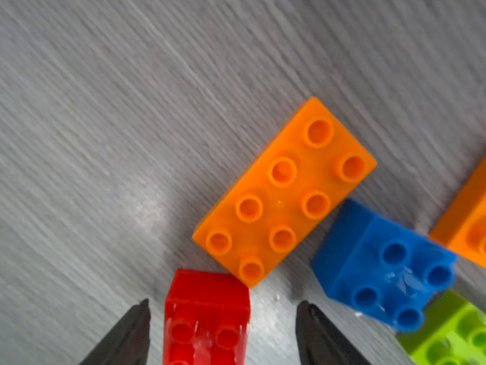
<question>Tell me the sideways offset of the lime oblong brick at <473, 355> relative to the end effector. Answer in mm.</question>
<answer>right 101 mm</answer>
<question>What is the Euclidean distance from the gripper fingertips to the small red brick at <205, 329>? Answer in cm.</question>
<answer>~1.2 cm</answer>
